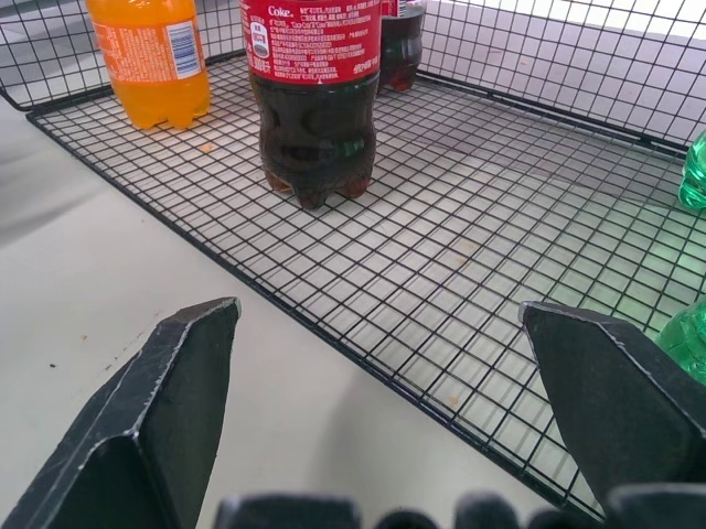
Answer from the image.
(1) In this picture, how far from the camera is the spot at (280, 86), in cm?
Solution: approx. 20.4 centimetres
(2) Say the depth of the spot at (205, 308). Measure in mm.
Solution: approx. 89 millimetres
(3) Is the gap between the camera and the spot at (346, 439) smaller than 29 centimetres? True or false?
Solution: true
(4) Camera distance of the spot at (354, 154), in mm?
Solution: approx. 232 millimetres
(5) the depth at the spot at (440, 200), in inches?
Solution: approx. 10.2 inches
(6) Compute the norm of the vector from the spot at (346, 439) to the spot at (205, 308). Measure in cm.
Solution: approx. 8.5 centimetres
